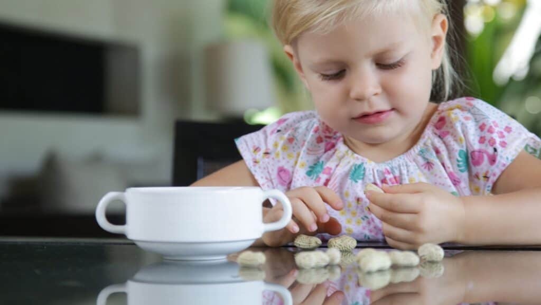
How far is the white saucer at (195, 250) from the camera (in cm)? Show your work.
Endpoints: (134, 241), (256, 239)
Actual size ≈ 9.2 cm
Apparent size = √((256 − 134)² + (241 − 239)²) = 122 px
Focal length ≈ 1140 px
Distance from the camera = focal length × actual size / apparent size = 1140 × 9.2 / 122 = 86.0 cm
